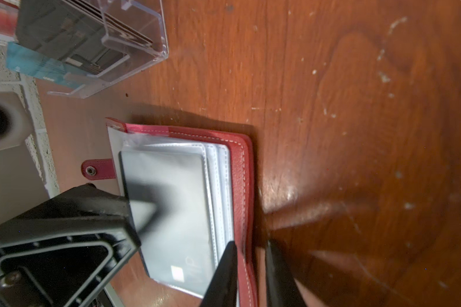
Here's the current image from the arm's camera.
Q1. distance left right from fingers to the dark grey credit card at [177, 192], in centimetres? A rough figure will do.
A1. Just about 4 centimetres to the left.

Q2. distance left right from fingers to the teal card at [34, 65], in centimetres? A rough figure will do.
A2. Just about 19 centimetres to the left.

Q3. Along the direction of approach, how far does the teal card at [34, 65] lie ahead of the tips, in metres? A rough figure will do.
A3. 0.13 metres or so.

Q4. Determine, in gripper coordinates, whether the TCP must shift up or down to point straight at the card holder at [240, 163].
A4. Go up.

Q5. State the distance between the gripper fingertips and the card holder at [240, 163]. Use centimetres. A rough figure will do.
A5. The gap is 4 centimetres.

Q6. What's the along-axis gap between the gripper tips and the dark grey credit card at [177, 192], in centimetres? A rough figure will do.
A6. Estimated 2 centimetres.

